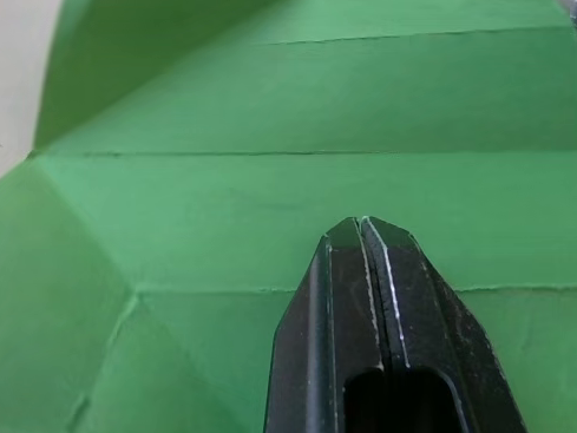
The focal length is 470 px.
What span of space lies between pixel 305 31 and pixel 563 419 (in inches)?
4.64

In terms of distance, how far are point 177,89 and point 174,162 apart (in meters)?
0.025

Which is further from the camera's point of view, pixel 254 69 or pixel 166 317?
pixel 254 69

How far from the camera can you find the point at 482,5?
132mm

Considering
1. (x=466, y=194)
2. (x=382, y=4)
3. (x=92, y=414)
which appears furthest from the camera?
(x=382, y=4)

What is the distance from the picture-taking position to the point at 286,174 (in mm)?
117

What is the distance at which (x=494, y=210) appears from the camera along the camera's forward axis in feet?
0.334

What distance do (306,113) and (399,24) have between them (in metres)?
0.042

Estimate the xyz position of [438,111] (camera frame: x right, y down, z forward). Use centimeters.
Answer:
(3.9, -2.8, 11.9)

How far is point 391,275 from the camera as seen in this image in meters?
0.069

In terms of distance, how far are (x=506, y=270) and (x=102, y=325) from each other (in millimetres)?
82

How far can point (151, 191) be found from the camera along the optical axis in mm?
118

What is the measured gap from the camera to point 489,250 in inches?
3.75

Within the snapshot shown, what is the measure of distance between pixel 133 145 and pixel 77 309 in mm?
48

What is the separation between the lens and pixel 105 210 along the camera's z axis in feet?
0.379

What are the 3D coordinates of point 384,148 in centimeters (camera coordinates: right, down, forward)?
(2.5, -1.8, 11.8)

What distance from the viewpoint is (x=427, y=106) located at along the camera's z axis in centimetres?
12.0

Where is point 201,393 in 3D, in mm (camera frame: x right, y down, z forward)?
(-15, 31, 84)

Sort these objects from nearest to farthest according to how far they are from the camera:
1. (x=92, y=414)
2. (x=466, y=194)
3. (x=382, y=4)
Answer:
(x=92, y=414)
(x=466, y=194)
(x=382, y=4)

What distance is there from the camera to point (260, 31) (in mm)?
141

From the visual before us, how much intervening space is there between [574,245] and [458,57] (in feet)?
0.199

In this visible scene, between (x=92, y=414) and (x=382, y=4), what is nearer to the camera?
(x=92, y=414)

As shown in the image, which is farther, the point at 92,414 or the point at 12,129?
the point at 12,129
